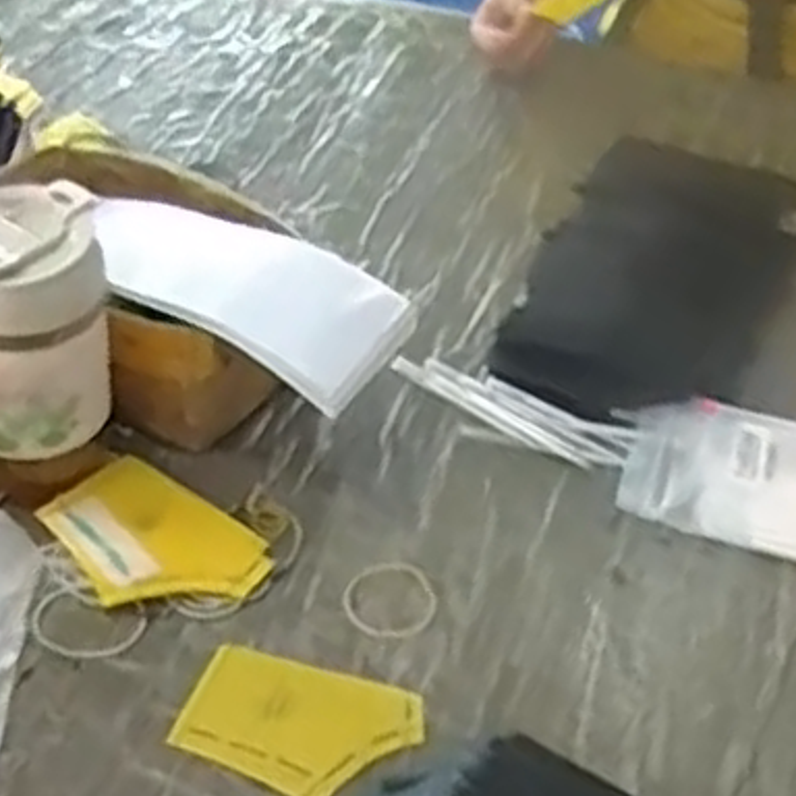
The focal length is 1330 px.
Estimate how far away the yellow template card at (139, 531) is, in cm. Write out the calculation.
Edge pixels: (73, 486), (243, 598)
Physical size ~ 10.7 cm
Size in pixels = sqrt((243 - 73)**2 + (598 - 486)**2) = 204 px
Depth = focal length * physical size / size in pixels = 1330 * 10.7 / 204 = 69.8 cm
